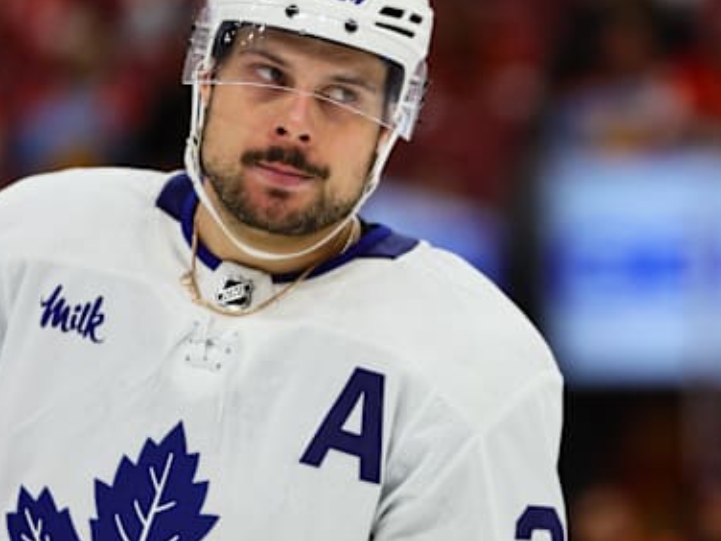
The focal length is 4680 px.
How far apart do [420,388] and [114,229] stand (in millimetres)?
482

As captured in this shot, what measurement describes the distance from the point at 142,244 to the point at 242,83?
0.76 feet

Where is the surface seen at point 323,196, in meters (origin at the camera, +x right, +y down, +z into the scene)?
(-0.04, -0.08, 4.98)

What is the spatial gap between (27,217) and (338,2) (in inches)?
17.3

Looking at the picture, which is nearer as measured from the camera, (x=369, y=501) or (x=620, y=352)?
(x=369, y=501)

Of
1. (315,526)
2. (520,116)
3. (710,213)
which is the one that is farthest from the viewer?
(520,116)

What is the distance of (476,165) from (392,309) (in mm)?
11178

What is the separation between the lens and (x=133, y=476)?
4869 mm

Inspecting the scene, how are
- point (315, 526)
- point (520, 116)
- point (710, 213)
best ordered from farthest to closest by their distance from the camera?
point (520, 116)
point (710, 213)
point (315, 526)

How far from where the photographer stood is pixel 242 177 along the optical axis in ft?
16.3

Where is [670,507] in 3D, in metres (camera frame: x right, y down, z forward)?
(0.95, 0.73, 14.32)

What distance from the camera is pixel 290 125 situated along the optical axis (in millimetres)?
4949

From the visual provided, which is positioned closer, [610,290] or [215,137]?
[215,137]

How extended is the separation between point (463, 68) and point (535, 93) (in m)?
1.19

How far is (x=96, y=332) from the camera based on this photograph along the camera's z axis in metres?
5.00

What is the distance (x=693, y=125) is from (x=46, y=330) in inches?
360

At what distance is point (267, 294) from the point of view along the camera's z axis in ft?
16.7

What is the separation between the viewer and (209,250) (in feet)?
16.9

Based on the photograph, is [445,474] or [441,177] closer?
[445,474]

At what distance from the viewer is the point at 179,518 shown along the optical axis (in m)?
4.83

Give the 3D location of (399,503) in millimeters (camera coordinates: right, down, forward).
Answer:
(41, 241, 4836)

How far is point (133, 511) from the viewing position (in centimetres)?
485

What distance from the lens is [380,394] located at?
4.88 m
